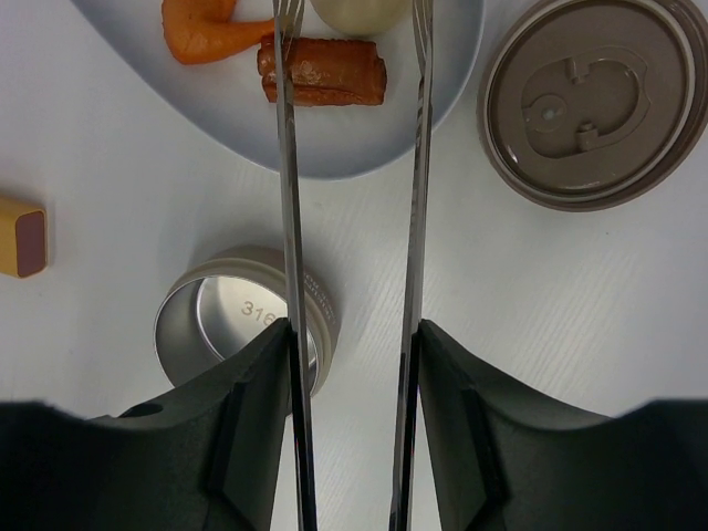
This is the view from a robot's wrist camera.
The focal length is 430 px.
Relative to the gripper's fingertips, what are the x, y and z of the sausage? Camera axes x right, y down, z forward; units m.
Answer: (-0.012, -0.125, 0.081)
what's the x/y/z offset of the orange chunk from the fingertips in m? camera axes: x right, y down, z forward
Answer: (-0.081, -0.148, 0.082)
